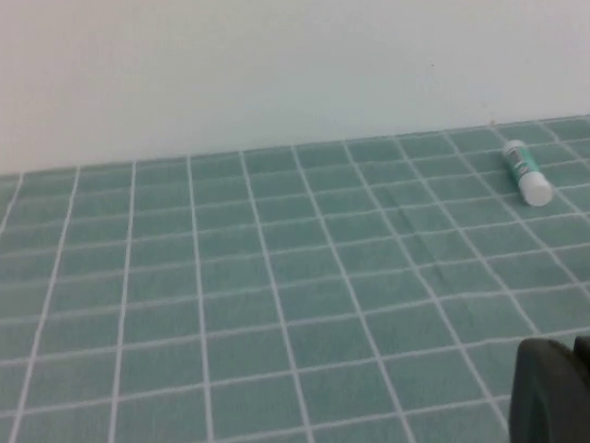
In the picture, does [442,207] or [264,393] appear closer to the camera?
[264,393]

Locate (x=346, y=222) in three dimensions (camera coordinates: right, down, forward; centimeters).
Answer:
(4.1, 0.0, 51.6)

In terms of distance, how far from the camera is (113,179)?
0.594 meters

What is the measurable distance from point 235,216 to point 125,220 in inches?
3.46

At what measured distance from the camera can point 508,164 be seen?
22.56 inches

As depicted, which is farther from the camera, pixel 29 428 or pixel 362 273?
pixel 362 273

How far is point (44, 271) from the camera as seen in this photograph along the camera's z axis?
0.474 metres

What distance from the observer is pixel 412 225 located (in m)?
0.507

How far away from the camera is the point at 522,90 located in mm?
655

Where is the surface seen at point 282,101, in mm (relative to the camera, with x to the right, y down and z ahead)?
(-12, -114, 619)

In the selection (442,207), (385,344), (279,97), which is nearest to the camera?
(385,344)

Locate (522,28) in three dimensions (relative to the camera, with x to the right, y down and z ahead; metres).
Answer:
(0.216, -0.183, 0.621)

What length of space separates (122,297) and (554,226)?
12.61 inches

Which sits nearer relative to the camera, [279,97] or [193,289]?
[193,289]

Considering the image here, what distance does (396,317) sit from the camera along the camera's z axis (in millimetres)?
412

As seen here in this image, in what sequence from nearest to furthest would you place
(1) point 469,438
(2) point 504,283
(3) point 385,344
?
(1) point 469,438, (3) point 385,344, (2) point 504,283

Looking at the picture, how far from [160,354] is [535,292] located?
9.54 inches

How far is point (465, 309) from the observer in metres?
0.416

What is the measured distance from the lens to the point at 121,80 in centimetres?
58.5

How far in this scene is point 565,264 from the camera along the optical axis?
45.4 cm

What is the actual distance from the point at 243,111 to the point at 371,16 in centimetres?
14.6

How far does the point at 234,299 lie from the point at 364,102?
0.281 metres

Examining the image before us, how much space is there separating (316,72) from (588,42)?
27.2 cm
